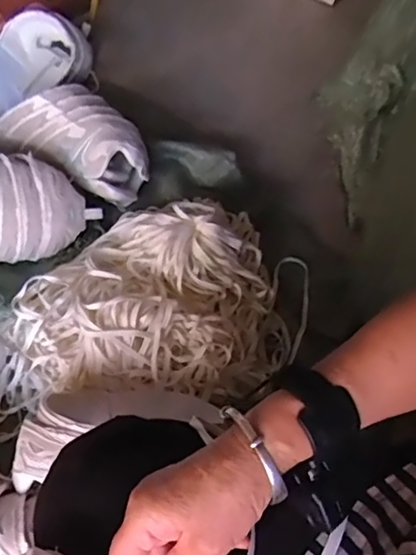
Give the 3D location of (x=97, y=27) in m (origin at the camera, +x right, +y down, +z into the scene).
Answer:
(-0.297, -0.656, 1.621)

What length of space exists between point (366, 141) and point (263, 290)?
10.80 inches

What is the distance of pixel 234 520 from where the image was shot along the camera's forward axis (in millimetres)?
302

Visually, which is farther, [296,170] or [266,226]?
[296,170]

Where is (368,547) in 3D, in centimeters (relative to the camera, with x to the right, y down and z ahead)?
(11.2, 18.8, 36.5)

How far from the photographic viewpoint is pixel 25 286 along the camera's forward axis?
879mm

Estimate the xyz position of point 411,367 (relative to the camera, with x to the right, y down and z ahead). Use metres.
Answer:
(0.125, 0.056, 0.338)

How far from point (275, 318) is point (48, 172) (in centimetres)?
43.1

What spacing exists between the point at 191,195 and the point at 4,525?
25.54 inches

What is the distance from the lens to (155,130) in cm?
126.4

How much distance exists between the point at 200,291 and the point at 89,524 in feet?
1.679

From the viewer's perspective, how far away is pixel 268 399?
34.0 cm

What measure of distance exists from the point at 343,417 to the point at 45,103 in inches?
33.51

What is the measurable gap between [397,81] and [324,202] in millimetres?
337

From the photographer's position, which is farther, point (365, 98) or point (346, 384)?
point (365, 98)

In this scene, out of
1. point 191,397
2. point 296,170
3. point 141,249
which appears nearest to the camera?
point 191,397

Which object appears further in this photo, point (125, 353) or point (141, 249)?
point (141, 249)

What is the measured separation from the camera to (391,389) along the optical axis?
34.3cm

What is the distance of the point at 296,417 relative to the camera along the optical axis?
32.1cm

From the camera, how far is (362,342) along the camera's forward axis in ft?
1.129

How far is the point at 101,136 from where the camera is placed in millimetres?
961

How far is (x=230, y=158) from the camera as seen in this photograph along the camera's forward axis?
1.080m

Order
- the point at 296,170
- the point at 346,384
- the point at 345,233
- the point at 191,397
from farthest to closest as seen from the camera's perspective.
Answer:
the point at 296,170
the point at 345,233
the point at 191,397
the point at 346,384
